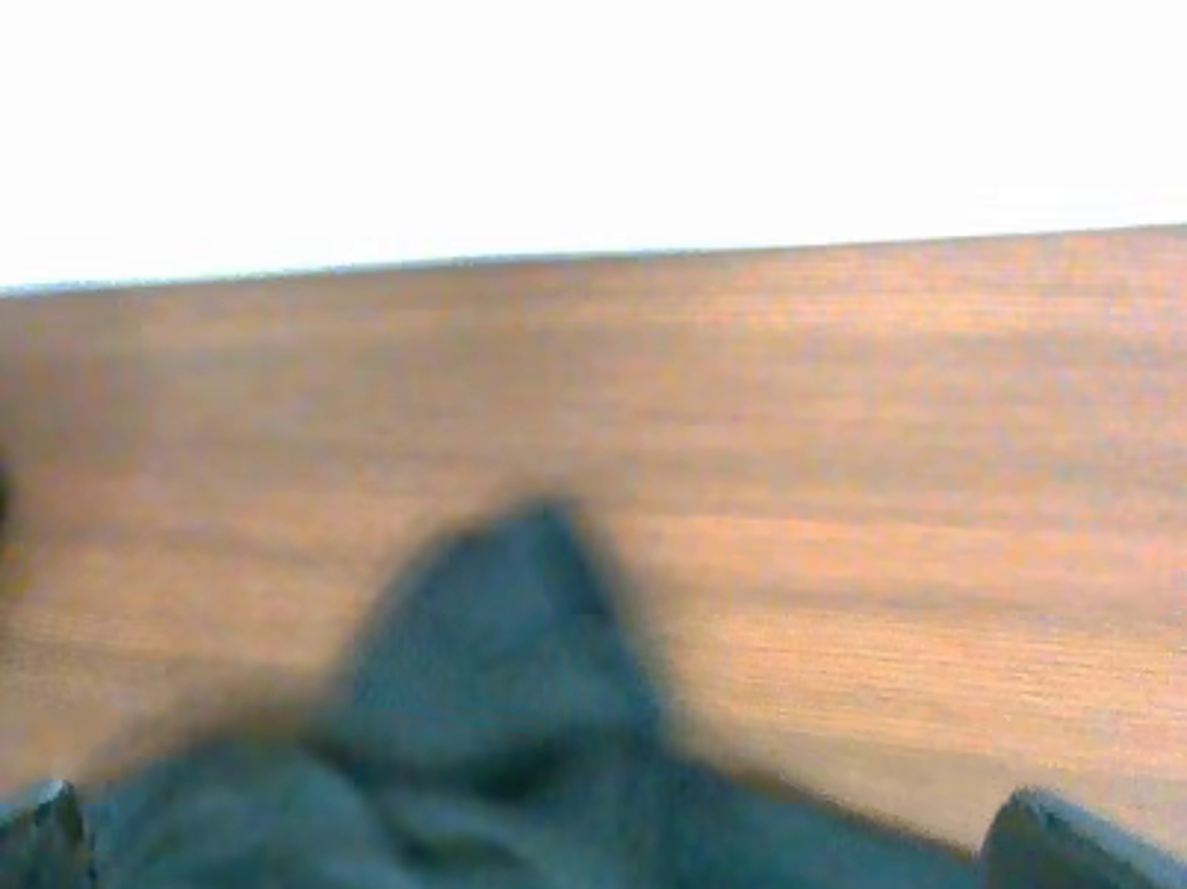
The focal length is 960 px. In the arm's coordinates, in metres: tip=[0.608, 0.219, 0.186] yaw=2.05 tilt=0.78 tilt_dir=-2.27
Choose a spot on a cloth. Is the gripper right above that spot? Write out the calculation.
Cloth: at (468, 857)
Spot straight below the gripper: (778, 785)
Offset right in the picture ≈ -0.089 m
Offset up in the picture ≈ -0.022 m
Picture right, in the arm's axes = (cos(yaw), sin(yaw)) = (cos(2.05), sin(2.05)) = (-0.461, 0.887)
Picture up, in the arm's axes = (-sin(yaw), cos(yaw)) = (-0.887, -0.461)
Move = offset right * picture right + offset up * picture up = -0.089 * (-0.461, 0.887) + (-0.022) * (-0.887, -0.461) = (0.061, -0.069) m
Goal = tip + move = (0.608, 0.219) + (0.061, -0.069) = (0.669, 0.150) m
Length of the move = sqrt(0.061^2 + (-0.069)^2) = 0.092 m
Lined up (within 0.02 m)? 0.092 >= 0.02, so no
